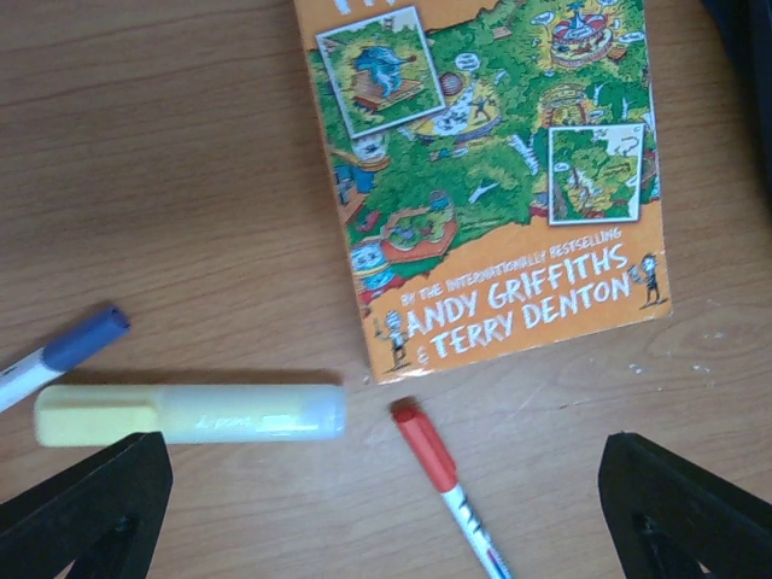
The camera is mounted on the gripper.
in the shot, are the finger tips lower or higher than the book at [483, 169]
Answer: Lower.
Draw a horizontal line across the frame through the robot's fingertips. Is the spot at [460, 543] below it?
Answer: Yes.
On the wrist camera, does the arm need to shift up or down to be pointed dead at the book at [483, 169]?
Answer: Up.
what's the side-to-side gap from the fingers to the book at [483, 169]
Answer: 3.8 cm right.
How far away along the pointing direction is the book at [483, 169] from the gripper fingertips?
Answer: 11.4 cm.
